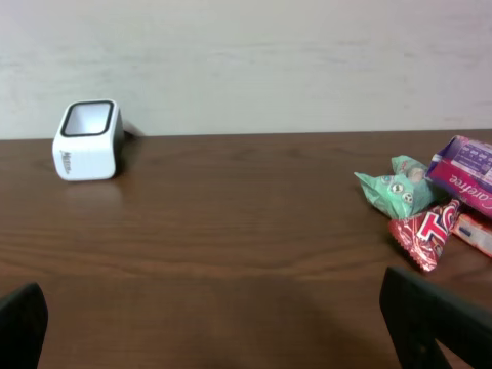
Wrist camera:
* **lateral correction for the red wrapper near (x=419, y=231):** right
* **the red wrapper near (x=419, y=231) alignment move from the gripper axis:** right by 20.1 cm; down by 9.8 cm
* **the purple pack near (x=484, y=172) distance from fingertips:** 34.1 cm
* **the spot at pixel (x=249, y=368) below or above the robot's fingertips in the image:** below
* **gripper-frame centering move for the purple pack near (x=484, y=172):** right by 26.1 cm; down by 4.8 cm
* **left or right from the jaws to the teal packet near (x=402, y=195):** right
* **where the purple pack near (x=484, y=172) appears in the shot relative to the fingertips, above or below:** above
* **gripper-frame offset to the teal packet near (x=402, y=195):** right by 21.7 cm; down by 9.2 cm; forward by 25.6 cm
